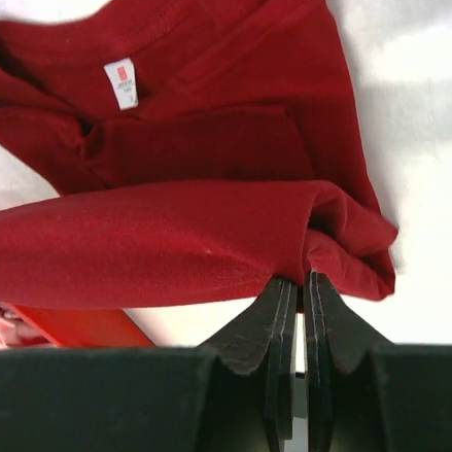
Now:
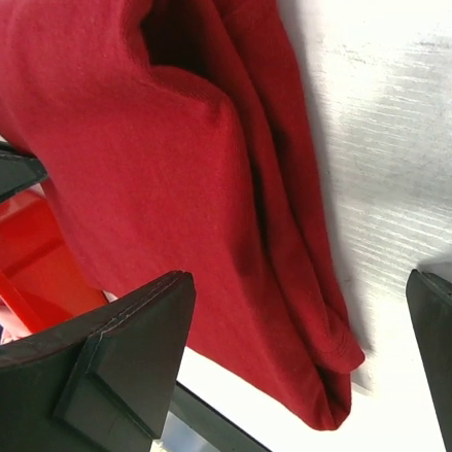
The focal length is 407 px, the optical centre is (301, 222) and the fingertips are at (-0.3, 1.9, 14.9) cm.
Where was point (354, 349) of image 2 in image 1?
[388, 228]
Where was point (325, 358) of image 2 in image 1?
[368, 248]
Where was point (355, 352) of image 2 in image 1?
[390, 230]
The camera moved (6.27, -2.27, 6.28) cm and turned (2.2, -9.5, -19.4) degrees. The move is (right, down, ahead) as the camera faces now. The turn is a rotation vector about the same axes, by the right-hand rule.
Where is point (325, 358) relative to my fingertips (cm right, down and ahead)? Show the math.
In image 1: (368, 248)
Lens distortion: small
Without the rotation = (368, 248) rotated by (-2.2, 9.5, 19.4) degrees = (423, 298)
Disparity in x = 423 - 325 = 98 px
Pixels from centre = 423 - 301 = 122 px
Depth = (focal length · move right - pixels from centre · move ahead) / disparity = (407 · 6.27 - 122 · 6.28) / 98 = (2551.89 - 766.16) / 98 = 1785.73 / 98 = 18.2 cm
Right of the camera = (x - centre x) · depth / focal length = (325 - 301) · 18.2 / 407 = 1.1 cm
Down from the camera = (y - centre y) · depth / focal length = (358 - 222) · 18.2 / 407 = 6.1 cm
From the fingertips = (right, down, depth) - fingertips = (1.1, 6.1, 18.2) - (-0.3, 1.9, 14.9) = (1.4, 4.2, 3.3) cm
Between the fingers? no
